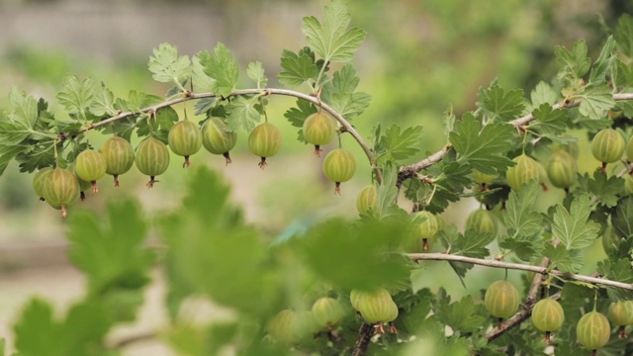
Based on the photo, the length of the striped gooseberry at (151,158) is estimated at 2.5 centimetres.
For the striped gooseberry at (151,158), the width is 1.8 centimetres.
